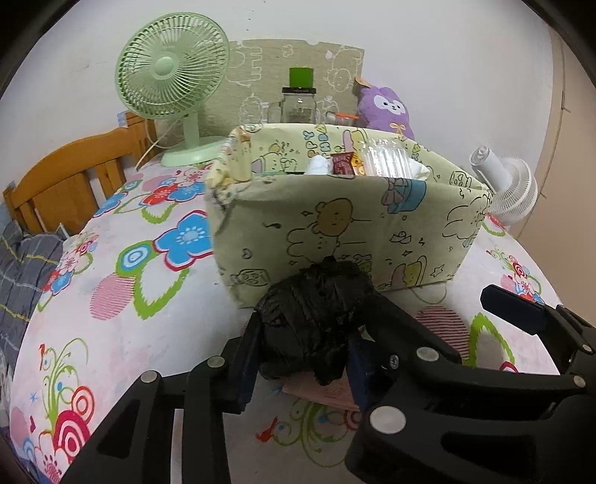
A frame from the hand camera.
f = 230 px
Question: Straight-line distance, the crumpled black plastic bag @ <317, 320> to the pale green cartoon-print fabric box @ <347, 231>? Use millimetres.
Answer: roughly 50 mm

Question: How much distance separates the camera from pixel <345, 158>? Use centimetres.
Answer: roughly 17 cm

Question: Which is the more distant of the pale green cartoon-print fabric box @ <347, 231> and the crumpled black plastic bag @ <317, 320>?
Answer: the pale green cartoon-print fabric box

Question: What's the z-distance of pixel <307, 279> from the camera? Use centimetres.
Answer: roughly 11 cm

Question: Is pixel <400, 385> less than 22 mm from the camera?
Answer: nope

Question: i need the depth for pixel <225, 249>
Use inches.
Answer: roughly 5 in

